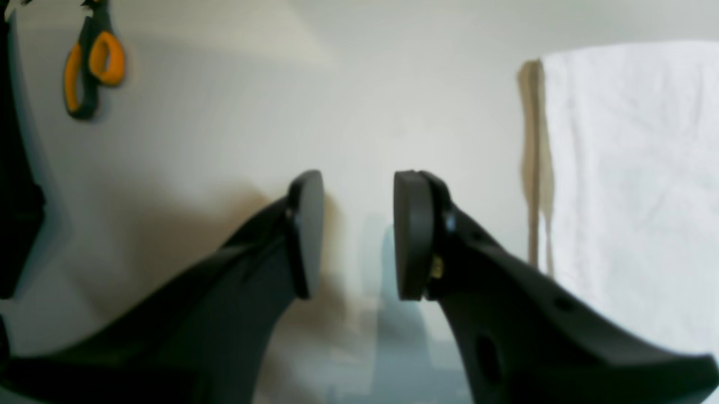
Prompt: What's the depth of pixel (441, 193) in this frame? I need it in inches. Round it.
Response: approx. 4 inches

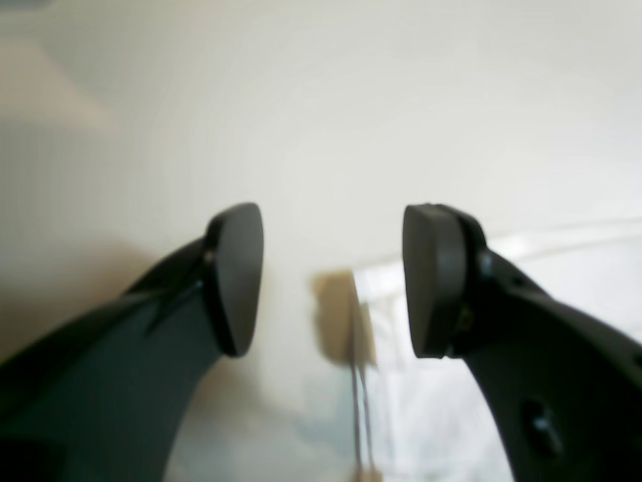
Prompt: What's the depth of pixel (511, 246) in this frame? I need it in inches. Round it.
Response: approx. 8 inches

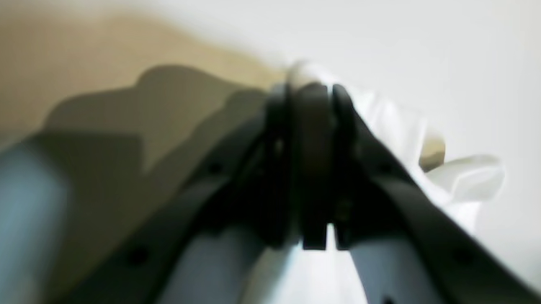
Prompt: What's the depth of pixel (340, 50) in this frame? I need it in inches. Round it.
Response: approx. 8 inches

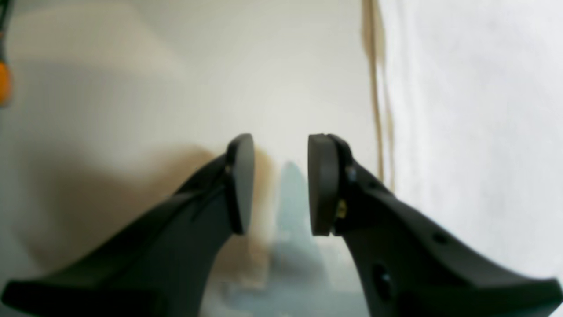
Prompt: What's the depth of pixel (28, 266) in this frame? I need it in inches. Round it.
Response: approx. 9 inches

